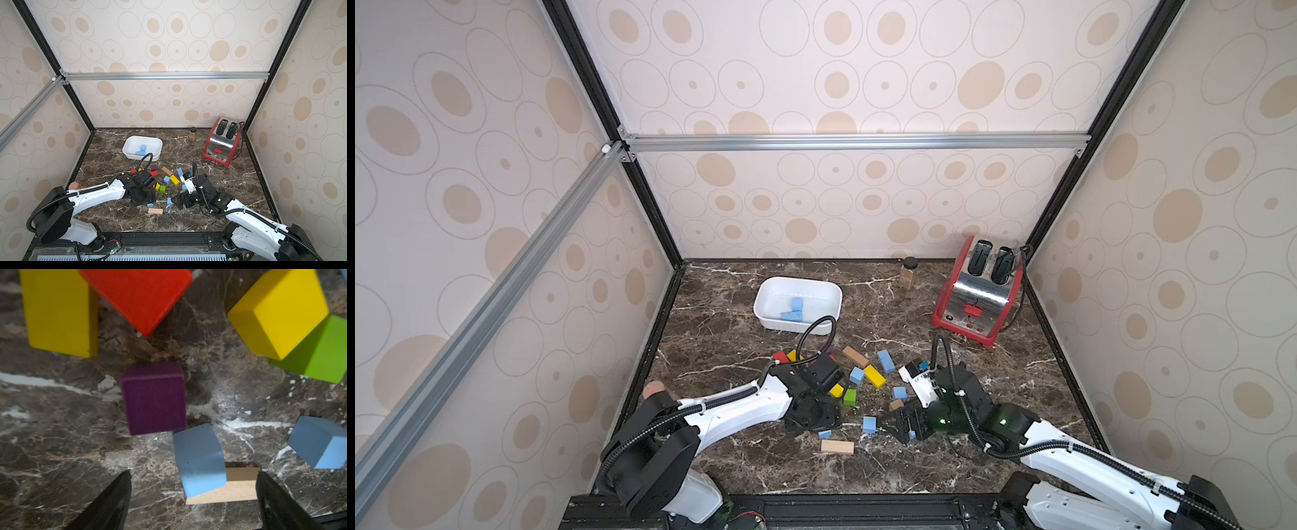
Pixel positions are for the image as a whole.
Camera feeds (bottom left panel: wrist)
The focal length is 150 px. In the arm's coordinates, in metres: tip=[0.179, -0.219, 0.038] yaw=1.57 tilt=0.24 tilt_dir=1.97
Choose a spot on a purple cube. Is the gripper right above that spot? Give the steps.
Purple cube: at (154, 397)
Going straight down, the gripper lands at: (193, 478)
Offset right in the picture ≈ -0.019 m
Offset up in the picture ≈ 0.054 m
Picture right, in the arm's axes = (cos(yaw), sin(yaw)) = (cos(1.57), sin(1.57)) = (0.001, 1.000)
Picture up, in the arm's axes = (-sin(yaw), cos(yaw)) = (-1.000, 0.001)
Move = offset right × picture right + offset up × picture up = -0.019 × (0.001, 1.000) + 0.054 × (-1.000, 0.001) = (-0.054, -0.019) m
Goal = tip + move = (0.179, -0.219) + (-0.054, -0.019) = (0.125, -0.238) m
Distance to move = √((-0.054)² + (-0.019)²) = 0.057 m
Lined up (within 0.02 m)? 0.057 ≥ 0.02, so no
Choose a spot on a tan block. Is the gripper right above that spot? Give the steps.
Tan block: at (237, 488)
Going straight down, the gripper lands at: (193, 478)
Offset right in the picture ≈ 0.044 m
Offset up in the picture ≈ -0.040 m
Picture right, in the arm's axes = (cos(yaw), sin(yaw)) = (cos(1.57), sin(1.57)) = (0.001, 1.000)
Picture up, in the arm's axes = (-sin(yaw), cos(yaw)) = (-1.000, 0.001)
Move = offset right × picture right + offset up × picture up = 0.044 × (0.001, 1.000) + (-0.040) × (-1.000, 0.001) = (0.040, 0.044) m
Goal = tip + move = (0.179, -0.219) + (0.040, 0.044) = (0.219, -0.175) m
Distance to move = √(0.040² + 0.044²) = 0.059 m
Lined up (within 0.02 m)? 0.059 ≥ 0.02, so no
